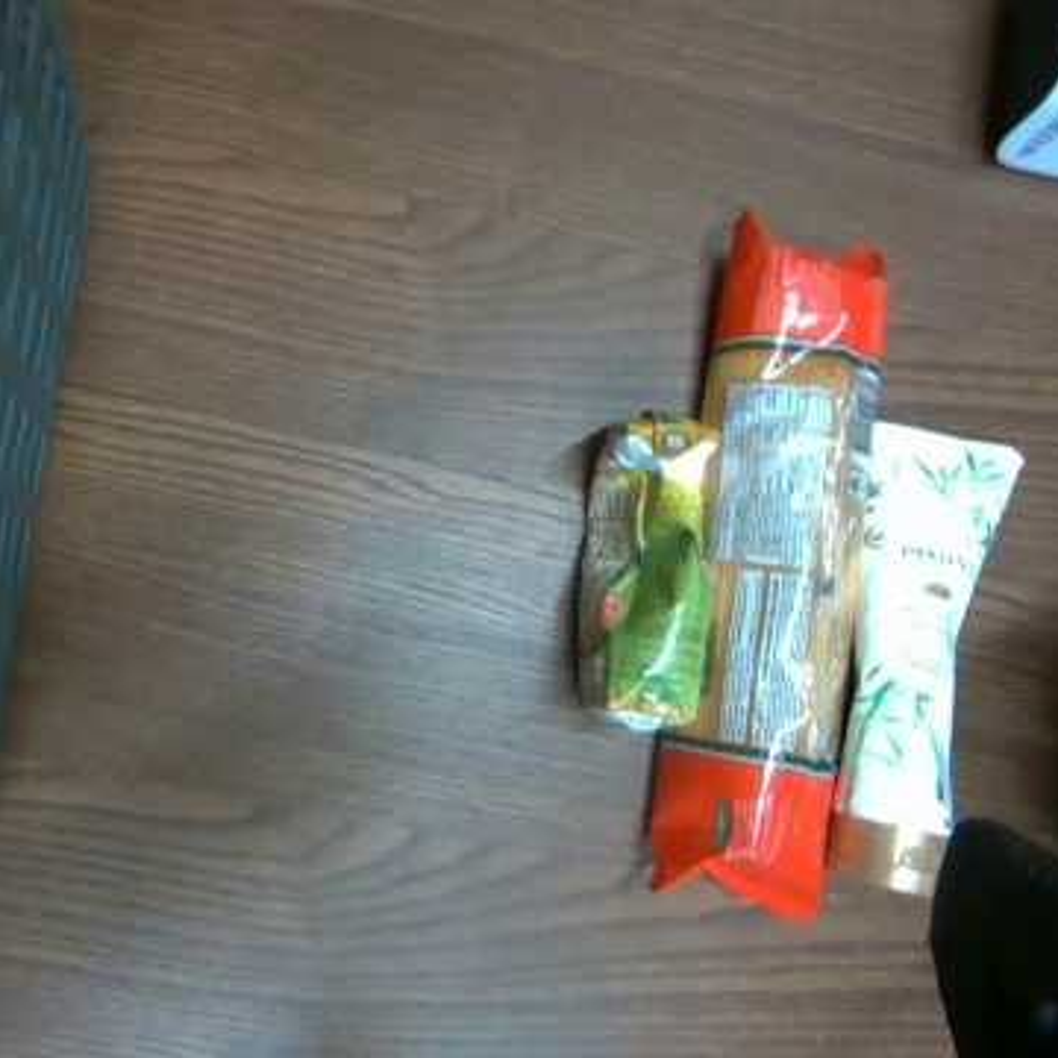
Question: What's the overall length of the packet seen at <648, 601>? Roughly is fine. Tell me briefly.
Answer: Roughly 13 cm.

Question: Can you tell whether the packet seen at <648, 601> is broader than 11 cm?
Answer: no

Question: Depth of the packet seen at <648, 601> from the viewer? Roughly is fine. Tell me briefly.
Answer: Roughly 39 cm.

